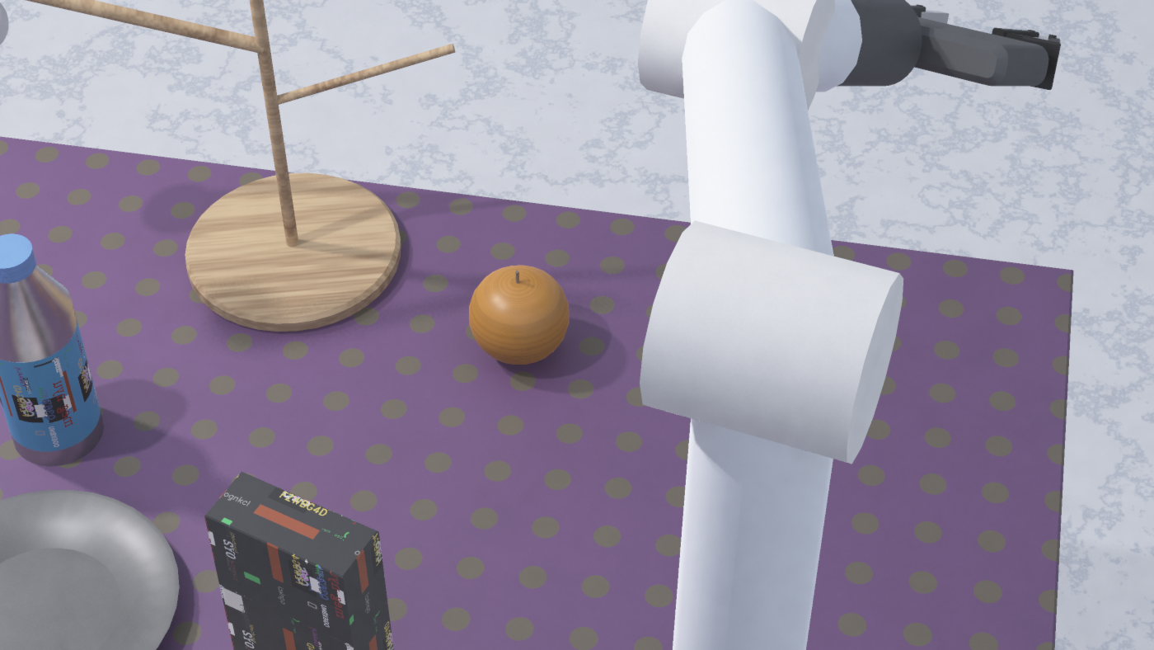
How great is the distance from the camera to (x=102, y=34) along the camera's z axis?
2742 millimetres

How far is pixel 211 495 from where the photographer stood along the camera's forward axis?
1.41m

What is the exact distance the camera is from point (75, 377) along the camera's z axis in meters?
1.39

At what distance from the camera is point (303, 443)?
1437 mm

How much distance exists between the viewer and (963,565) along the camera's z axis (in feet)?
4.47

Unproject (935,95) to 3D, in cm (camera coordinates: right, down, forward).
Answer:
(43.7, -28.0, 264.3)

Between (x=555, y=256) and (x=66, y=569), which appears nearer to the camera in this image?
(x=66, y=569)

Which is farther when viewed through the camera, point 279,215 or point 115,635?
point 279,215

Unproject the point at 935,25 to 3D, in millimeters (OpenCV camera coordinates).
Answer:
(207, -173, 1255)

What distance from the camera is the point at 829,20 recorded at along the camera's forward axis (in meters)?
1.17

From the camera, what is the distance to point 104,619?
52.56 inches

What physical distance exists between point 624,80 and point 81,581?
1440 millimetres

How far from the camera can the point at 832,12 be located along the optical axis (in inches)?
45.99

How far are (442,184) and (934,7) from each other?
0.69 metres

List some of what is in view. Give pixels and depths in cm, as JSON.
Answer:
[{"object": "bottle", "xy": [43, 363], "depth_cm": 135.7}]

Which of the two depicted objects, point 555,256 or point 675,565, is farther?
point 555,256

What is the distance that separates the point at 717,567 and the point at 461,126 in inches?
68.44

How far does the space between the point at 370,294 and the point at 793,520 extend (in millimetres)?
669
